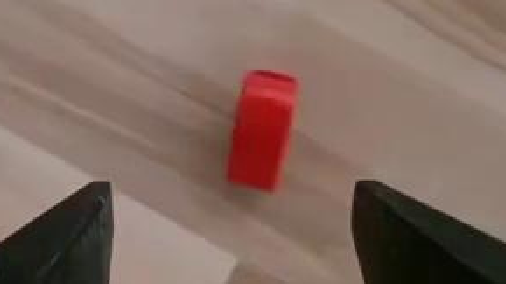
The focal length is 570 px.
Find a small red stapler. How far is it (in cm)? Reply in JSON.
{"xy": [261, 128], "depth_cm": 18.0}
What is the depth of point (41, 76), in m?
0.216
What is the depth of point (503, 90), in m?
0.185
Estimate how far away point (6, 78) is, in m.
0.219
